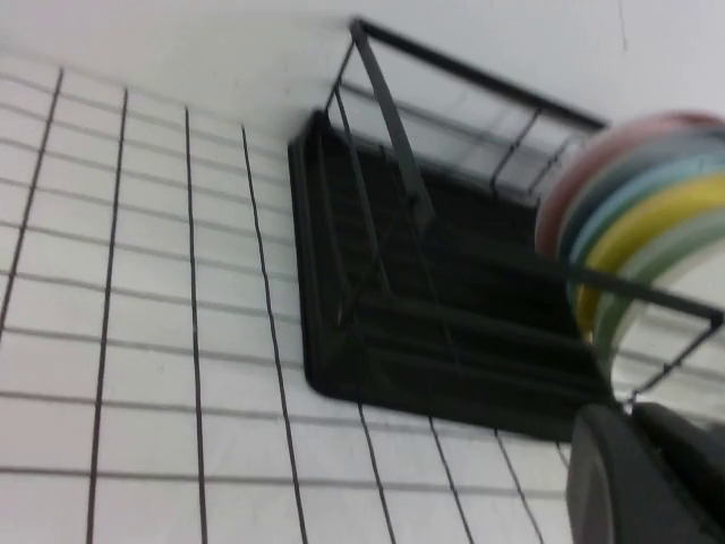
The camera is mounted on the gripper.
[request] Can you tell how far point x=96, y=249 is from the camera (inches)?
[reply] 15.2in
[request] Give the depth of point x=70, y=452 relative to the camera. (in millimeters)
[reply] 299mm
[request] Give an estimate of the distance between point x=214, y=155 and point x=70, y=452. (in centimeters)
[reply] 26.6cm
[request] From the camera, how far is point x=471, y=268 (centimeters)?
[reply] 55.1cm
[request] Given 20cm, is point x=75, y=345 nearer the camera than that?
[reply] no
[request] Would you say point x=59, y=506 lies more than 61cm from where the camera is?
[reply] no
